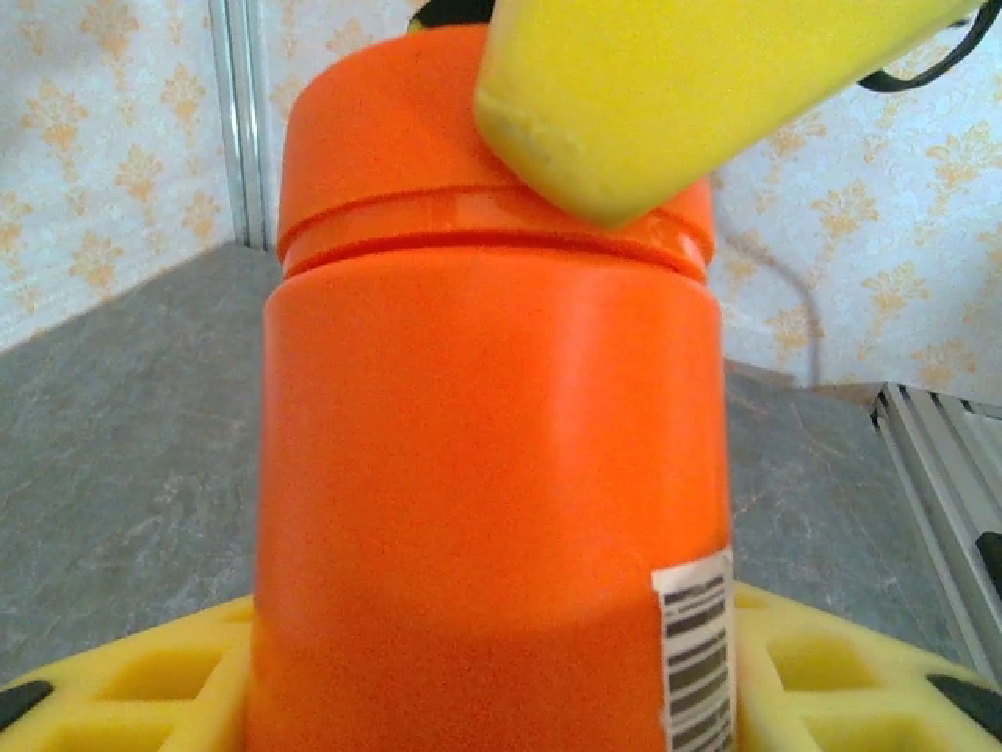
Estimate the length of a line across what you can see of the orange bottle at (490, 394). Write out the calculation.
Real span ≈ 4.5 cm
Edges: (265, 384), (721, 405)
Span in the image = √((721 − 265)² + (405 − 384)²) = 456 px
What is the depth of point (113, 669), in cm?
6.2
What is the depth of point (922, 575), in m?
0.41
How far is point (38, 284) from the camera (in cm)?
51.1
